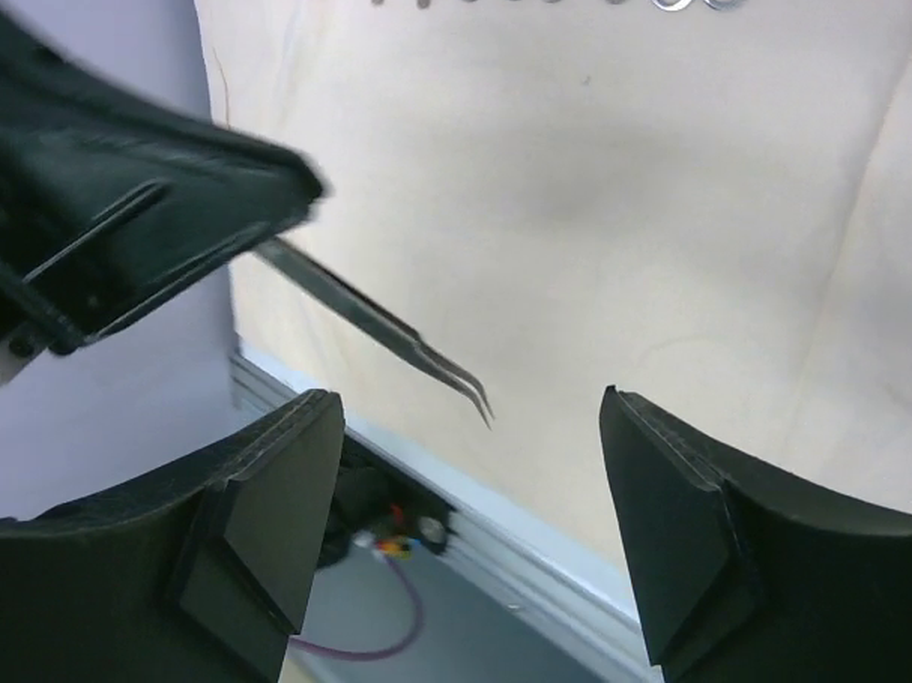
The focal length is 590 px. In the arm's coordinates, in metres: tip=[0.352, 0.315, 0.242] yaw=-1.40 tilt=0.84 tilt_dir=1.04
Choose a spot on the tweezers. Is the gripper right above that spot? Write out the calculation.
Tweezers: pixel (349, 303)
Where the gripper would land: (743, 240)
Error right in the image ≈ -0.042 m
Error up in the image ≈ 0.014 m (as if seen from straight overhead; perspective puts the point's pixel below the landing spot)
Image right, in the arm's axes = (cos(yaw), sin(yaw)) = (cos(-1.40), sin(-1.40)) = (0.170, -0.985)
Image up, in the arm's axes = (-sin(yaw), cos(yaw)) = (0.985, 0.170)
Move = error right × image right + error up × image up = -0.042 × (0.170, -0.985) + 0.014 × (0.985, 0.170) = (0.007, 0.044) m
New position = tip + move = (0.352, 0.315) + (0.007, 0.044) = (0.359, 0.359) m
Distance to move = √(0.007² + 0.044²) = 0.045 m
Lined up (within 0.02 m)? 0.045 ≥ 0.02, so no
